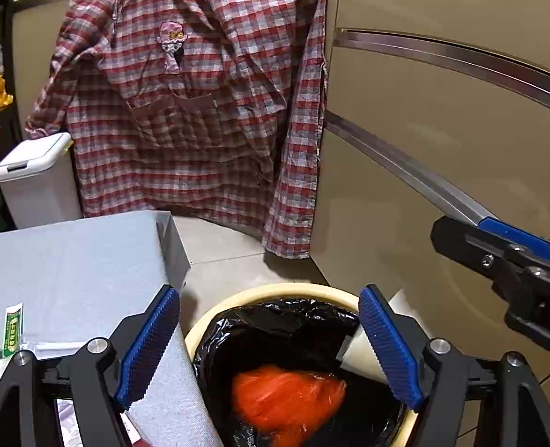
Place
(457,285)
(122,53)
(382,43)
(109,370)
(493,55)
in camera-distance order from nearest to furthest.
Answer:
(109,370), (493,55), (457,285), (382,43), (122,53)

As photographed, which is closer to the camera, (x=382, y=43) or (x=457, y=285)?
(x=457, y=285)

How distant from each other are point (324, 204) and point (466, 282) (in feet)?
1.188

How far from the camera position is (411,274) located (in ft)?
1.306

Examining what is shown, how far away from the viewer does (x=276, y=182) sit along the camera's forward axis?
72.7cm

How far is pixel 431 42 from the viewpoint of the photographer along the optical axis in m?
0.283

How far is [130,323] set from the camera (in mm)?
86

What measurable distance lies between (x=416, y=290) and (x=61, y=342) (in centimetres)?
47.1

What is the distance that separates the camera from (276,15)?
1.584 feet

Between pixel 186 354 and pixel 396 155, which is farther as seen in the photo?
pixel 396 155

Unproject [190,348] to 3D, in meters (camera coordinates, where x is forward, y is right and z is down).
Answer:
(0.278, -0.089, 0.134)

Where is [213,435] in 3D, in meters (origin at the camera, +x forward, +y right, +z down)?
(0.192, -0.051, 0.180)

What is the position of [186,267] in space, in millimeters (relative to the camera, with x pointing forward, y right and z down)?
(580, -185, 93)

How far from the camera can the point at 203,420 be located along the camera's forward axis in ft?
0.662

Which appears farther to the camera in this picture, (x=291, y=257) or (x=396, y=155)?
(x=291, y=257)

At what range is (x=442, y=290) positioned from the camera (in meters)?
0.341

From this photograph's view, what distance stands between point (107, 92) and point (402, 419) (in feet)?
3.171

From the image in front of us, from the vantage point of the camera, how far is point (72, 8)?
47.4cm

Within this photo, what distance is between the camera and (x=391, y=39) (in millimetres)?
346

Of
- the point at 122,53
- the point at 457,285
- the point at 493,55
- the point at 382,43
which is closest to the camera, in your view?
the point at 493,55

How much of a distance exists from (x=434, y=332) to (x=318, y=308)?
182 millimetres

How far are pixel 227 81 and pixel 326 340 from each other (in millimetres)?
558

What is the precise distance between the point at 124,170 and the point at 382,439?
945 millimetres
